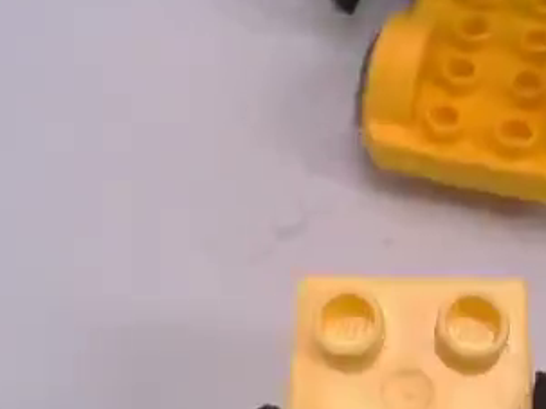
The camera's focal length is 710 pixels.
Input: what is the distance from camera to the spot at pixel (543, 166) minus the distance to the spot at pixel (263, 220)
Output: -2.7 cm
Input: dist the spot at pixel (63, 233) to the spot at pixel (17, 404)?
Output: 4.2 cm
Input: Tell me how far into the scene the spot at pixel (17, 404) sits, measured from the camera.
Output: 15.4 cm
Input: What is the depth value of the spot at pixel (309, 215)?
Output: 17.2 cm
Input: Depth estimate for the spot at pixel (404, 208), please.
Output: 16.9 cm
